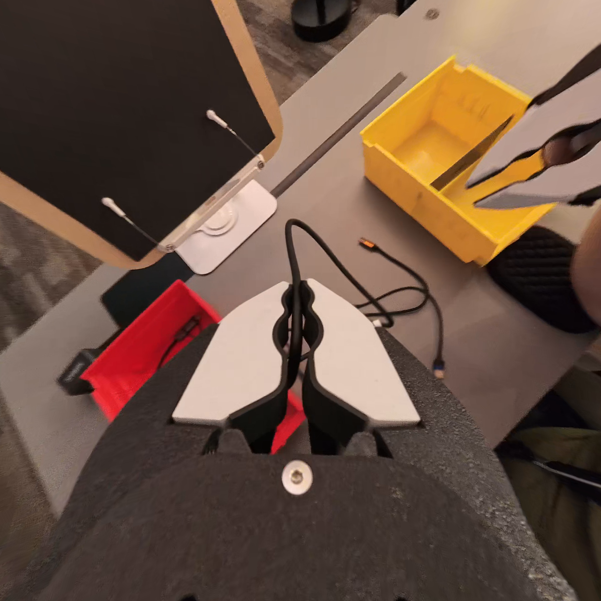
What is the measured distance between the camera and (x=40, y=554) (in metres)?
0.043

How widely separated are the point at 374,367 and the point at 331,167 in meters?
0.553

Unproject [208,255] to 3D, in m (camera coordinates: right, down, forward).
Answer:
(-0.191, -0.093, 0.525)

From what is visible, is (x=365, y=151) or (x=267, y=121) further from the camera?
(x=365, y=151)

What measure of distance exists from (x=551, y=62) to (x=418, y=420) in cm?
88.7

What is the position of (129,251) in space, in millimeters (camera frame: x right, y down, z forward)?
(-249, -72, 367)

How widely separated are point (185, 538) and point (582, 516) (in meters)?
0.535

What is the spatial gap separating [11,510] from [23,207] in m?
1.786

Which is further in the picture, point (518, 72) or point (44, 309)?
point (44, 309)

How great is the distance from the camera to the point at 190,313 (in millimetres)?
481

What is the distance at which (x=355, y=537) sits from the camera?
0.138ft

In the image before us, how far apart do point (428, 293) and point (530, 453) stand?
1.008 feet

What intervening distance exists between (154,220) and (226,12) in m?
0.260

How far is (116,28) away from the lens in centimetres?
25.4

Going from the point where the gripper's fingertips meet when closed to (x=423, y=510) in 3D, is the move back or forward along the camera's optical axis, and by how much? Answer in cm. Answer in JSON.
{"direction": "back", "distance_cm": 9.9}

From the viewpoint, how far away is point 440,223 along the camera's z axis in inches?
16.63

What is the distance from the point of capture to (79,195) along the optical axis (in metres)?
0.302

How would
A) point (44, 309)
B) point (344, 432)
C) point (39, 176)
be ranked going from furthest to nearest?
point (44, 309) → point (39, 176) → point (344, 432)

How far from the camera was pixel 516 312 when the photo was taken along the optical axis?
420 millimetres

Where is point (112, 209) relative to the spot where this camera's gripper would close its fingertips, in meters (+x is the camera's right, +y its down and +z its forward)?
(-0.243, -0.109, 0.184)

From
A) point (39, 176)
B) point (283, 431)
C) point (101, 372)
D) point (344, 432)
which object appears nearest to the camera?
point (344, 432)

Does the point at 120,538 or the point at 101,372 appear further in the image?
the point at 101,372

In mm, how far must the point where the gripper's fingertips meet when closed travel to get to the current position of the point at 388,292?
351

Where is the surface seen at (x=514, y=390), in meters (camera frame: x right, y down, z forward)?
(0.335, 0.141, 0.395)

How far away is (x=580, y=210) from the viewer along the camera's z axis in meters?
0.441

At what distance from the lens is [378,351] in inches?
3.32

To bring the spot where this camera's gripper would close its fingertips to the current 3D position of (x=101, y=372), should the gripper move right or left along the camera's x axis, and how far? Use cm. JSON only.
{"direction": "left", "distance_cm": 32.5}
